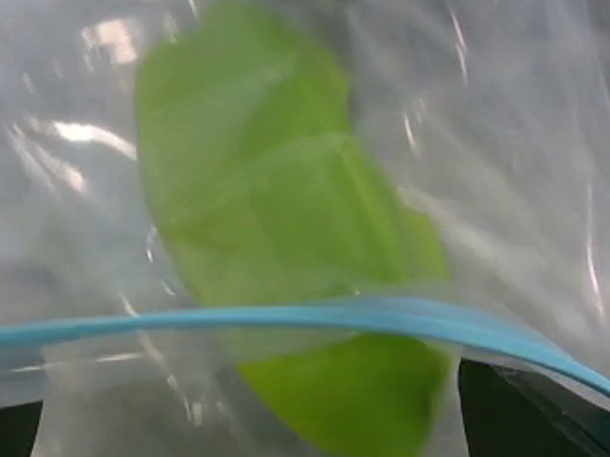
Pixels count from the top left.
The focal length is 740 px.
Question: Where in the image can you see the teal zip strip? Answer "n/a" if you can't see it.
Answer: (129, 329)

